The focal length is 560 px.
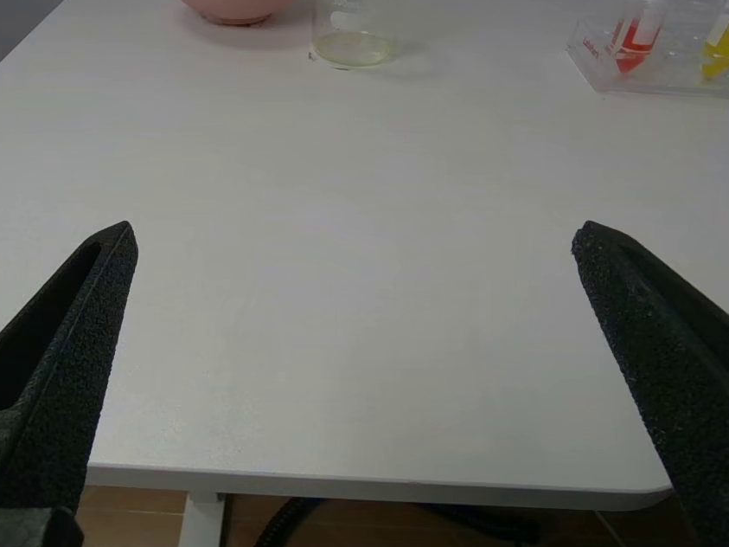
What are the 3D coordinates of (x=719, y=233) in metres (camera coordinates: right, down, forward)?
(0.213, -0.025, 0.354)

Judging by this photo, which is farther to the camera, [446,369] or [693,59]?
[693,59]

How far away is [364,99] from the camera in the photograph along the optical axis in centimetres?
42.6

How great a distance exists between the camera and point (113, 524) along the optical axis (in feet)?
2.850

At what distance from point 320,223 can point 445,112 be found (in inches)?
6.45

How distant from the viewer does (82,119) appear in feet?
1.228

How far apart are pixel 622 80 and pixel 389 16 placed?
0.199 metres

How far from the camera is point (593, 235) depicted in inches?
4.59

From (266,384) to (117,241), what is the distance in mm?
151

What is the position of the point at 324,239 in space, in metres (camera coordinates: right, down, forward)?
(-0.023, -0.019, 0.313)

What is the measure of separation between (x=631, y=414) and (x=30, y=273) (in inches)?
11.63

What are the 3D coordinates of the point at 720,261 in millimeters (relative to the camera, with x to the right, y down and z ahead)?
(201, -7, 334)

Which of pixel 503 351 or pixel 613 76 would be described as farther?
pixel 613 76

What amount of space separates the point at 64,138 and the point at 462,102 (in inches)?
11.51

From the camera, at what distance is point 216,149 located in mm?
362

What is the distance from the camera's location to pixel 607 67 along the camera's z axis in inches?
18.62

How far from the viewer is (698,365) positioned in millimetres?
86

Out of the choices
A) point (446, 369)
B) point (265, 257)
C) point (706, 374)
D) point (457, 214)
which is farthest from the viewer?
point (457, 214)

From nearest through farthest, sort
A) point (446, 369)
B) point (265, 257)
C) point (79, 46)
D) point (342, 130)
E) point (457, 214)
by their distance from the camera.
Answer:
point (446, 369) < point (265, 257) < point (457, 214) < point (342, 130) < point (79, 46)

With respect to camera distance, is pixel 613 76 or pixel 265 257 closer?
pixel 265 257

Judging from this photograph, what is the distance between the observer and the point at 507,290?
11.83 inches

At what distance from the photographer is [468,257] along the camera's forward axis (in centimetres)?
31.5

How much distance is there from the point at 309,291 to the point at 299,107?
7.10 inches
